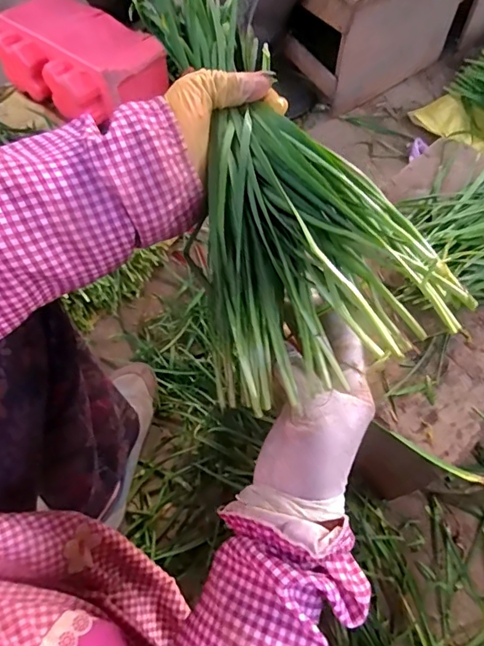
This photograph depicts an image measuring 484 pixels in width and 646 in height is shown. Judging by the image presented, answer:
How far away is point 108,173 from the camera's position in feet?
0.912

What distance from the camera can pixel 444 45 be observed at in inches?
42.66

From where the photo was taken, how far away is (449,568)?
0.628 meters

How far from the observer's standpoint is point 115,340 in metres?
0.776

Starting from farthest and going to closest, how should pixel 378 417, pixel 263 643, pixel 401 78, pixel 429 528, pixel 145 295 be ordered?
pixel 401 78
pixel 145 295
pixel 429 528
pixel 378 417
pixel 263 643

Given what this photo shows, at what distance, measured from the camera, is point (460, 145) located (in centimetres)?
68.9

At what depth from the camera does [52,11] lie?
954mm

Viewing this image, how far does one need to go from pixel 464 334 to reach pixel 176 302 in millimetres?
450

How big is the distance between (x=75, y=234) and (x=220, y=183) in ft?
0.308

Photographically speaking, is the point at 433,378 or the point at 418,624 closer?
the point at 433,378

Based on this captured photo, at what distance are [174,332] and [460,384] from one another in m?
0.431

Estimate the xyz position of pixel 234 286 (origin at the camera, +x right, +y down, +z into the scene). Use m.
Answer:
(-0.004, -0.023, 0.301)

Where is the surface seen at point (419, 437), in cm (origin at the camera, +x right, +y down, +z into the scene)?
(18.8, 12.1, 49.9)

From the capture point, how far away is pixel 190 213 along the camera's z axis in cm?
31.4

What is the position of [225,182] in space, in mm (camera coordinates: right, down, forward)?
(-11, -89, 299)

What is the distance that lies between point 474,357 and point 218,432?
364mm

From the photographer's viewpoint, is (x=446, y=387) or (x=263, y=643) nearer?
(x=263, y=643)

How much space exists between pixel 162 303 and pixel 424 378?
0.449m

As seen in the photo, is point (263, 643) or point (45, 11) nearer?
point (263, 643)

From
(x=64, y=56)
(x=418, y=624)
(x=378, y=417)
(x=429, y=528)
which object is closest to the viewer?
(x=378, y=417)

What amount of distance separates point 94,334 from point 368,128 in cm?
70.1

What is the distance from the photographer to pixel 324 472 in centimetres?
27.4

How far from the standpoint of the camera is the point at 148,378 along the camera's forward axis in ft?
2.328
